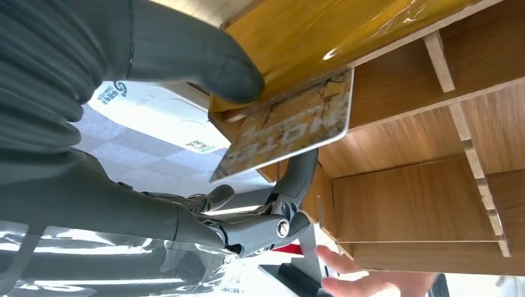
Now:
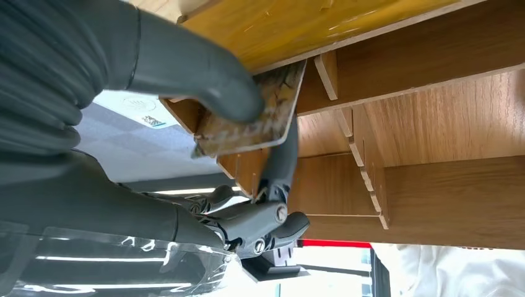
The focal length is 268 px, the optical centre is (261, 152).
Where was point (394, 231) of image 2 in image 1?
[516, 258]
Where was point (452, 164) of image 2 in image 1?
out of view
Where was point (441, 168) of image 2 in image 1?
out of view
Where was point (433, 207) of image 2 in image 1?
out of view
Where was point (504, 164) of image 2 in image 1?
out of view
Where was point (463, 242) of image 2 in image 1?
out of view
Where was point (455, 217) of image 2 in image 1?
out of view
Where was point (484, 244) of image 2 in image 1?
out of view
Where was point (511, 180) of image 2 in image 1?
out of view
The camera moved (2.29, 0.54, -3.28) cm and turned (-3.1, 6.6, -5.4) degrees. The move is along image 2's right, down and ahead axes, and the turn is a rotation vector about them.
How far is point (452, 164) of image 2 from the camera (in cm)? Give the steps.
In image 1: out of view, so can't triangulate
Depth ≈ 20.4 cm
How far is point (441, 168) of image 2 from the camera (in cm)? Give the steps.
In image 1: out of view, so can't triangulate
Depth ≈ 20.7 cm
